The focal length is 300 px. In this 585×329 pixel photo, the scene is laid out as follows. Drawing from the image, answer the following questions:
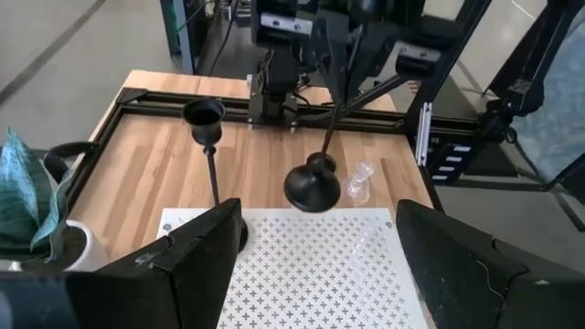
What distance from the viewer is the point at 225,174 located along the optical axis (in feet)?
2.105

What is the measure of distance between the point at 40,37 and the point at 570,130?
13.607 feet

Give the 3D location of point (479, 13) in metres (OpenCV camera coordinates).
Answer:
(0.352, -0.293, 0.557)

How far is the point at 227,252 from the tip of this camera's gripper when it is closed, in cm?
3.7

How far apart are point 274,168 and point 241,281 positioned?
0.347m

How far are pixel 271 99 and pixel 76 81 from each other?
6.973ft

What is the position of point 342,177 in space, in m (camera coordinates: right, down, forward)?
(0.109, 0.024, 0.678)

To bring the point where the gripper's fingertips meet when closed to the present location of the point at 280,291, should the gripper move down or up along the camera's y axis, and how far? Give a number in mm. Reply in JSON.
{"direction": "down", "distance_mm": 127}

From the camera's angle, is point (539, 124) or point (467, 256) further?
point (539, 124)

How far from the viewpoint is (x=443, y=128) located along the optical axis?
81.8cm

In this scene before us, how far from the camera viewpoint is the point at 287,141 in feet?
2.402

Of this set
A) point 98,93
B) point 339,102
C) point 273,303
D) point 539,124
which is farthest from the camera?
point 539,124

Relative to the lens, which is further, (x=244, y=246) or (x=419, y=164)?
(x=419, y=164)

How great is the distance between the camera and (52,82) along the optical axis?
2079 mm

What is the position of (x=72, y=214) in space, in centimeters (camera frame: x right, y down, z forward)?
(-40.8, 8.7, 53.8)

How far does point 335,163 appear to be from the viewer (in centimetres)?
68.9

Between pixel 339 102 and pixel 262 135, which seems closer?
pixel 339 102

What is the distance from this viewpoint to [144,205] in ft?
1.866

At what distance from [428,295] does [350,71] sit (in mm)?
200

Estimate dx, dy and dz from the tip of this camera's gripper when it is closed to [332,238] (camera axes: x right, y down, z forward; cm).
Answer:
(4.1, 7.7, 29.2)

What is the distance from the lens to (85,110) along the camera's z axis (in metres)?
1.952

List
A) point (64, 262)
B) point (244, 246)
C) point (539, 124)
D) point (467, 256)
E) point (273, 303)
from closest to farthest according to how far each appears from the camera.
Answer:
point (467, 256) → point (273, 303) → point (244, 246) → point (64, 262) → point (539, 124)

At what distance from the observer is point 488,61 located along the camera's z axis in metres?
3.023

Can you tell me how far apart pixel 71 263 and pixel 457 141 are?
891 mm

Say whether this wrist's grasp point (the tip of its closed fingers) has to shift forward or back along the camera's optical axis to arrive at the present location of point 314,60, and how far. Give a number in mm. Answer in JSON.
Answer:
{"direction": "forward", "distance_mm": 173}

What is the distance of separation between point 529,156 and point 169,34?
3.086 meters

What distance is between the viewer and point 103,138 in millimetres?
646
